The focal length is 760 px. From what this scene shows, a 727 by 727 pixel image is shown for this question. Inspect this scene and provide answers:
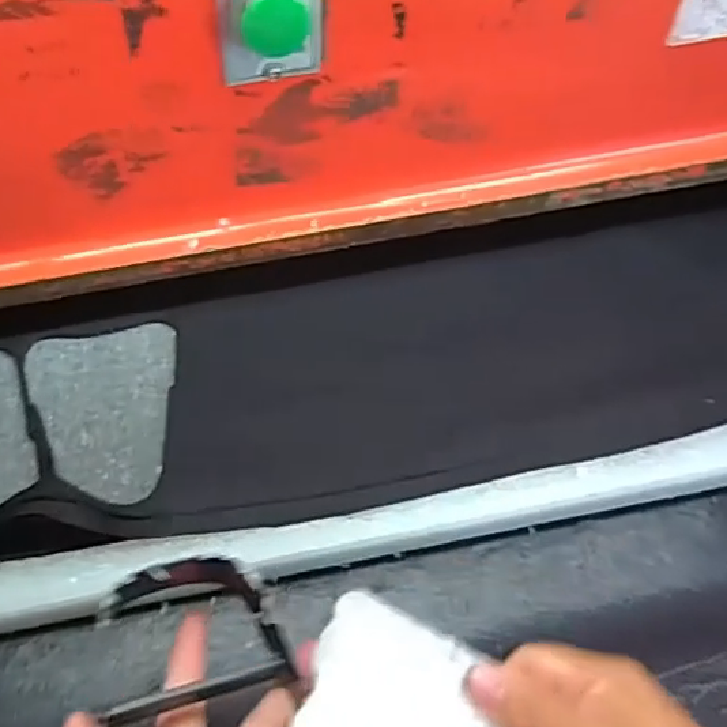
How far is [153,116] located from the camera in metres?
0.462

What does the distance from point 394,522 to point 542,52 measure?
1.071 ft

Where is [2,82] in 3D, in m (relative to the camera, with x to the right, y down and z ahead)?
(-0.213, -0.164, 0.407)

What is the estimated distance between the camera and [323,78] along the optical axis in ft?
1.536

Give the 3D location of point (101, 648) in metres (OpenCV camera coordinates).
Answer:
(-0.169, 0.179, 0.502)

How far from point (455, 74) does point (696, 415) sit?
0.965 ft

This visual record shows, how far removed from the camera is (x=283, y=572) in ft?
1.690

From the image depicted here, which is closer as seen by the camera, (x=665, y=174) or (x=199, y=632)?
(x=199, y=632)

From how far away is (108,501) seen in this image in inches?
19.58

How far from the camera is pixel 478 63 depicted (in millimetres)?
499

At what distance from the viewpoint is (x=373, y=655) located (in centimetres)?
36.4

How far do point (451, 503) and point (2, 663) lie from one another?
0.305 meters

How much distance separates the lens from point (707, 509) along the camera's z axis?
582 mm

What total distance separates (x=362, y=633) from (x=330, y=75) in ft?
1.048

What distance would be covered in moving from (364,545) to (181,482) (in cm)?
12.7

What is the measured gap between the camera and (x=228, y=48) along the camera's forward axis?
430 millimetres

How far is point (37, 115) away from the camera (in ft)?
1.425

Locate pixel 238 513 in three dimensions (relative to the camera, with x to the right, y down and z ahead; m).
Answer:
(-0.084, 0.096, 0.516)

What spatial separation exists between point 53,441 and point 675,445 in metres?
0.433

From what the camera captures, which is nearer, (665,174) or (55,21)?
(55,21)
